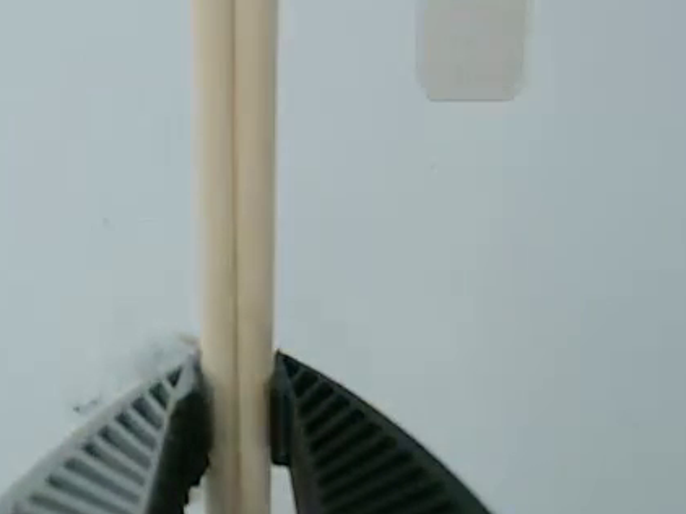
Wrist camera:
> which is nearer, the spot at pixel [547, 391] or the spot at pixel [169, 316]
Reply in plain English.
Going with the spot at pixel [169, 316].
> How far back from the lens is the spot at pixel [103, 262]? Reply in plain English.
36.7cm or so.
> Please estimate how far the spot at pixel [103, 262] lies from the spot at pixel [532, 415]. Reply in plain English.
Looks like 26.0cm.
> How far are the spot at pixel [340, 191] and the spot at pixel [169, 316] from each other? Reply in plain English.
That's roughly 11.2cm.
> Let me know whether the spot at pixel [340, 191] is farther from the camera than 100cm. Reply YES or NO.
NO
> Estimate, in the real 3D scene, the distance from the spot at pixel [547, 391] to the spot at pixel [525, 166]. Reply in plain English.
My estimate is 13.2cm.
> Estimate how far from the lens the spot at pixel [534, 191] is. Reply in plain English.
41.4cm from the camera.
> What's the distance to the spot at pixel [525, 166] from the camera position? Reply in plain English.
It's roughly 41.1cm from the lens.
